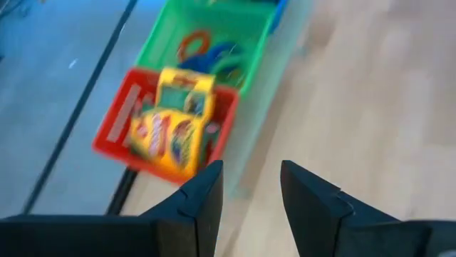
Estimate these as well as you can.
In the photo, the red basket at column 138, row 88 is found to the left of the gripper.
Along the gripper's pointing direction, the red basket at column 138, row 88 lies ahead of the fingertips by 19.4 centimeters.
